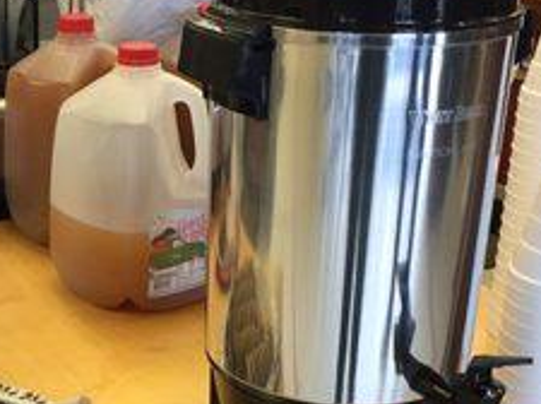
### Work out which of the gallon jug of apple cider @ (131, 188) and the stainless steel coffee urn is closer to the camera.
The stainless steel coffee urn, by the look of it.

### Can you tell how far the spot at pixel (145, 222) is from the camera?
Roughly 1.63 m.

### Which is at less depth: the spot at pixel (301, 352) or the spot at pixel (162, 191)?
The spot at pixel (301, 352) is closest.

### i need the depth for the spot at pixel (128, 203)
Its depth is about 1.61 m.

### I want to know how far the gallon jug of apple cider @ (131, 188) is from the stainless steel coffee urn @ (354, 193).
Around 0.45 m, point to point.

